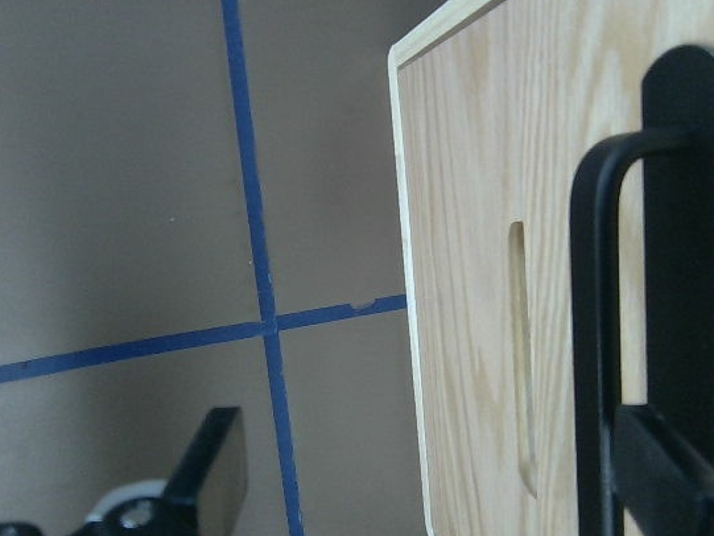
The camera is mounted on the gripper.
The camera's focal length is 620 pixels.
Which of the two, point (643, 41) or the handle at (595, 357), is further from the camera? point (643, 41)
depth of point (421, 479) 0.425 m
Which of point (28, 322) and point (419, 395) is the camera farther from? point (419, 395)
